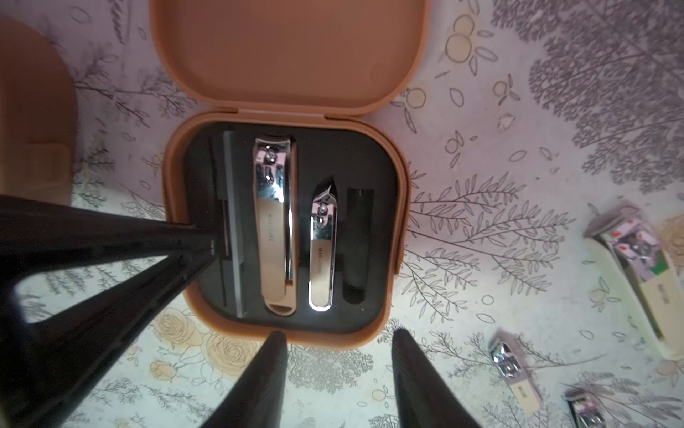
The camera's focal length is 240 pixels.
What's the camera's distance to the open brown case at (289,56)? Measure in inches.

3.9 inches, roughly.

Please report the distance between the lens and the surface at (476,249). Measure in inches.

Depth: 5.0 inches.

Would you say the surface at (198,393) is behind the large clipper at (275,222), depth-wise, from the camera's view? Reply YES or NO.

YES.

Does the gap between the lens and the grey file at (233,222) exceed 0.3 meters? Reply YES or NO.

NO.

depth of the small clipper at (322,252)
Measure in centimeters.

11.8 centimeters.

